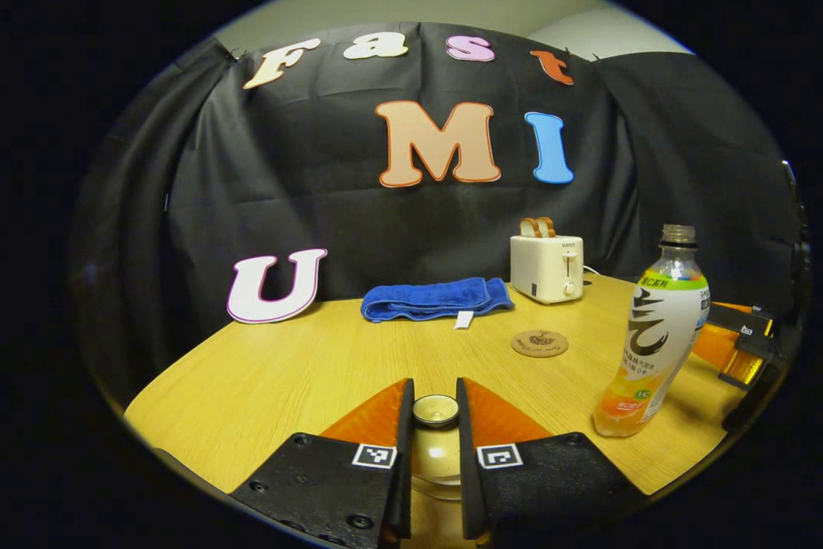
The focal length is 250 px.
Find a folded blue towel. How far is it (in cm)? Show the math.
Position in the image: (437, 298)
Opposite edges: (360, 308), (508, 294)
Size in pixels = √((508 − 360)² + (308 − 294)²) = 149 px
Physical size ≈ 36.6 cm
Depth = focal length × physical size ÷ size in pixels = 250 × 36.6 ÷ 149 = 61.4 cm
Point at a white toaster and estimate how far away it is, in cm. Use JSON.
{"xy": [547, 267], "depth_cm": 53.4}
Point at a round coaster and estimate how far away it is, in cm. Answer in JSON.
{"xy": [539, 343], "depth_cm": 36.4}
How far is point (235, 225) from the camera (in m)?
0.62
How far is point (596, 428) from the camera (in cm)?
15.9
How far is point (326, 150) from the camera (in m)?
0.62
